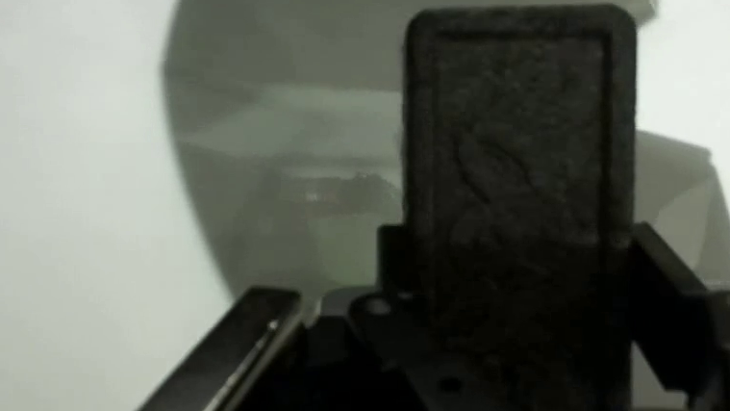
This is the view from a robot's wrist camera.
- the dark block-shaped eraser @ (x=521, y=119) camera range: 15.6 centimeters
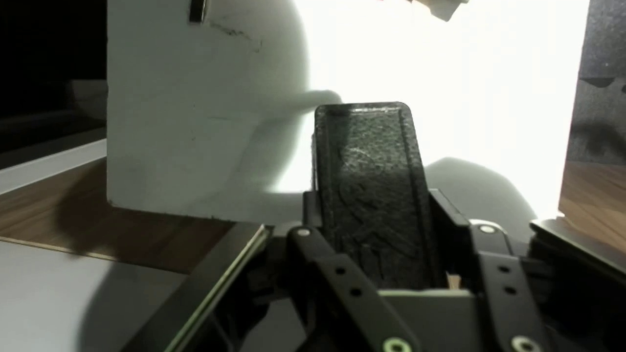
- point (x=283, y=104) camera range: 23.5 centimeters
